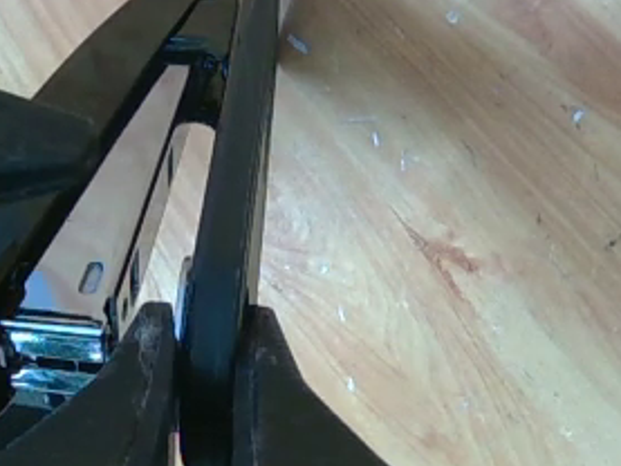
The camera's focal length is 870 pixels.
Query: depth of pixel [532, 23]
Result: about 19.6 cm
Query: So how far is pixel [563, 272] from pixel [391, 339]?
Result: about 5.9 cm
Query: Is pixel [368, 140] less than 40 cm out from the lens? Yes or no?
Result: yes
